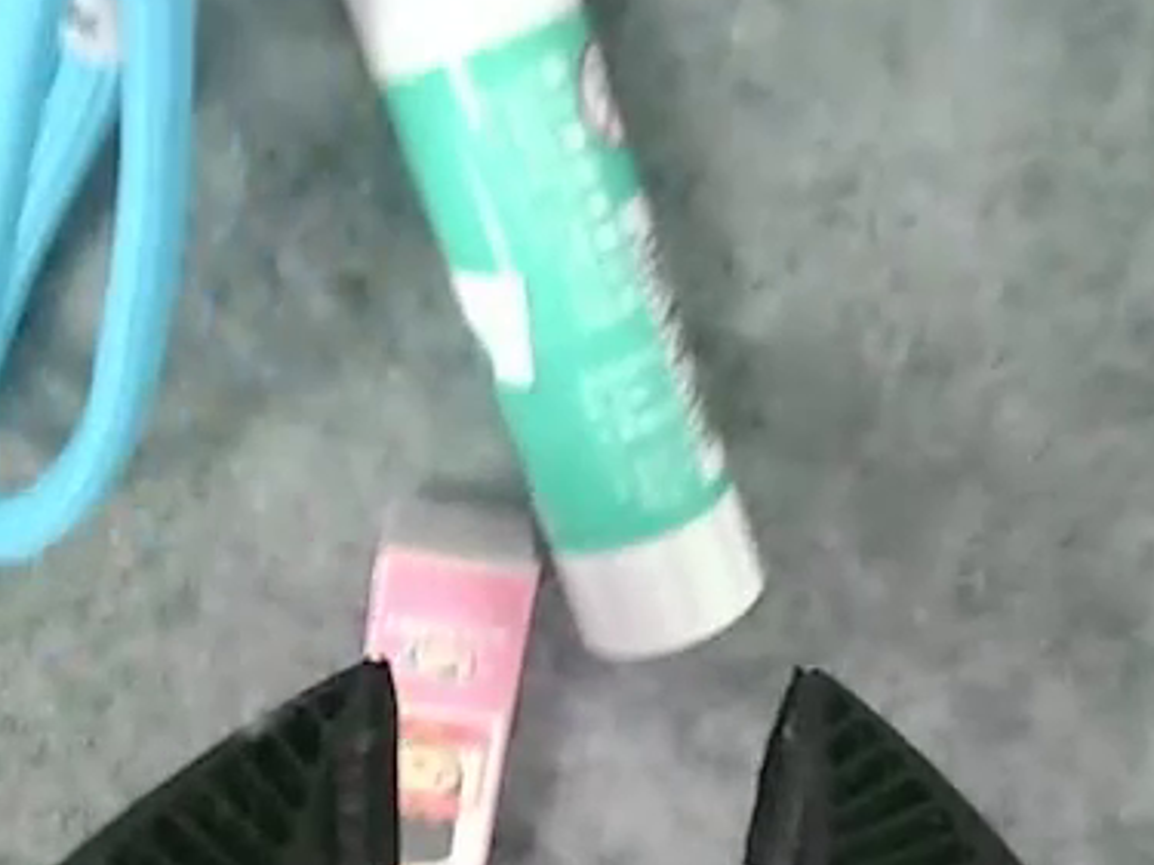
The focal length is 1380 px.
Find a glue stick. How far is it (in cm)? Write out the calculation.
Position in the image: (533, 217)
Opposite edges: (439, 241), (635, 178)
Span in the image = √((635 − 439)² + (241 − 178)²) = 206 px
Physical span ≈ 2.0 cm
Distance from the camera = focal length × physical span ÷ span in the image = 1380 × 2.0 ÷ 206 = 13.4 cm
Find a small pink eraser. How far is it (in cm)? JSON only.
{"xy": [429, 804], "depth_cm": 15.4}
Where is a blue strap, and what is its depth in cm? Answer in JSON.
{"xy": [20, 217], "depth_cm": 12.6}
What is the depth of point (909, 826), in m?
0.108
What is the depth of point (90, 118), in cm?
13.8
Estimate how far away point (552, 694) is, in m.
0.166
